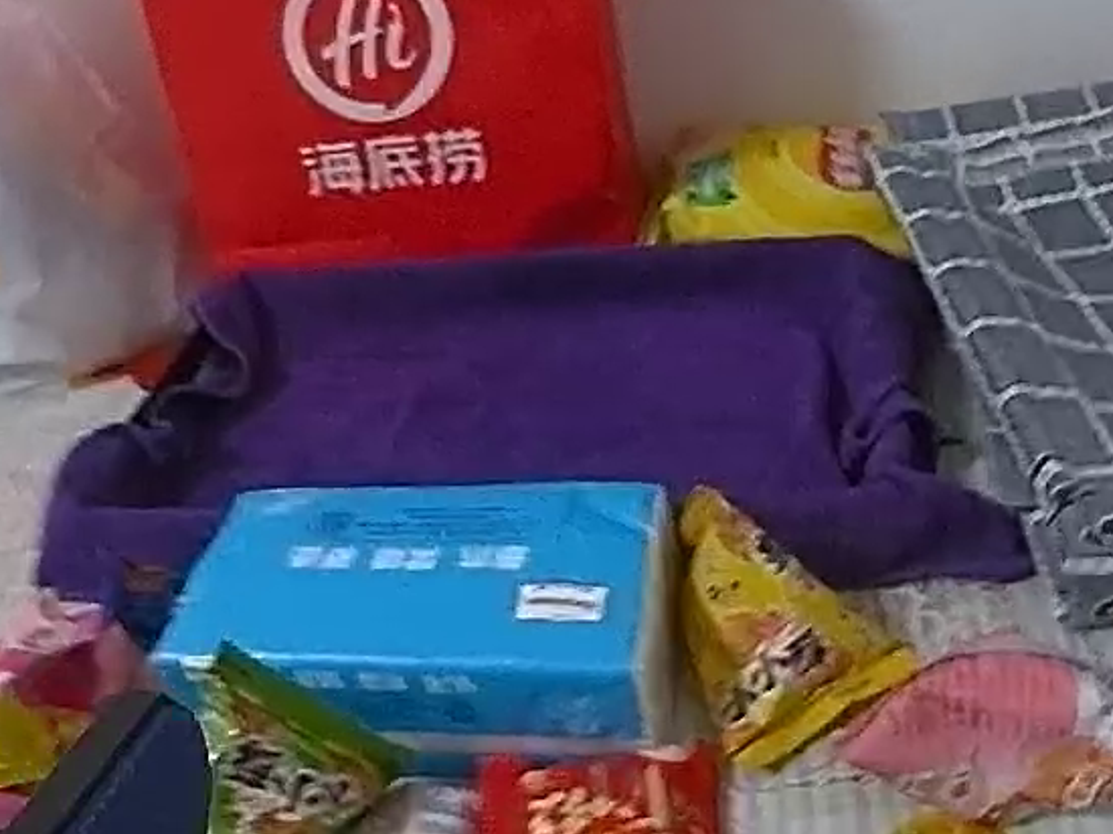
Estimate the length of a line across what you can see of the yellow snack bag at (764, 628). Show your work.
Actual span ≈ 5.2 cm
Edges: (706, 699), (809, 574)
Apparent span = sqrt((809 - 706)^2 + (699 - 574)^2) = 162 px
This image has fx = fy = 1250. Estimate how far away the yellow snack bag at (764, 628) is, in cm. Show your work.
Depth = focal length * actual span / apparent span = 1250 * 5.2 / 162 = 40.1 cm
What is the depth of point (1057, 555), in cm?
42.4
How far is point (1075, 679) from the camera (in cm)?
32.3
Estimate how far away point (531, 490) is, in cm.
40.3
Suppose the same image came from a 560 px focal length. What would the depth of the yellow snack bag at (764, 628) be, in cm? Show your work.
Depth = focal length * actual span / apparent span = 560 * 5.2 / 162 = 18.0 cm
